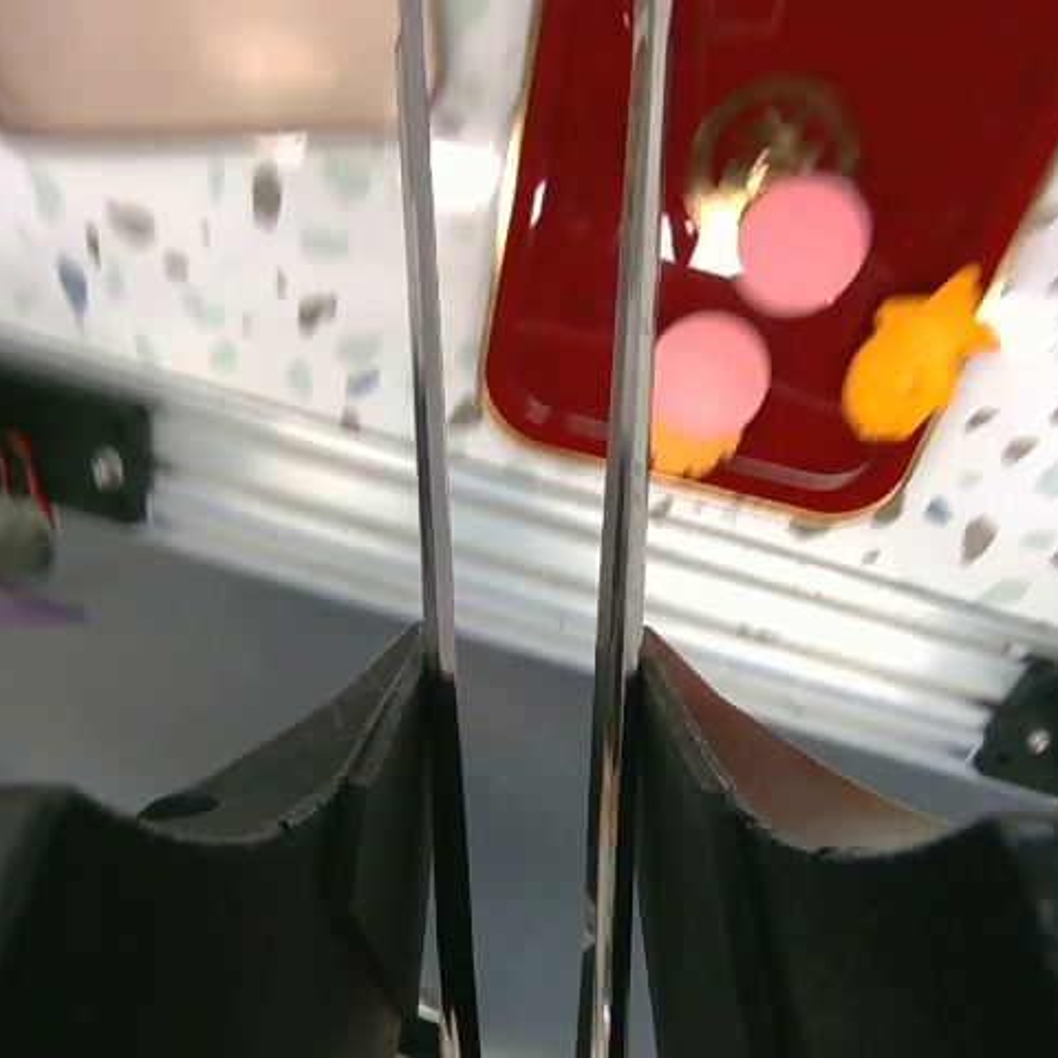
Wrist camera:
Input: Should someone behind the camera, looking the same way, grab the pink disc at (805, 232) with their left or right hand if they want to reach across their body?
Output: left
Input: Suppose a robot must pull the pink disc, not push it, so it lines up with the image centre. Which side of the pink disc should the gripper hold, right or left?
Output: left
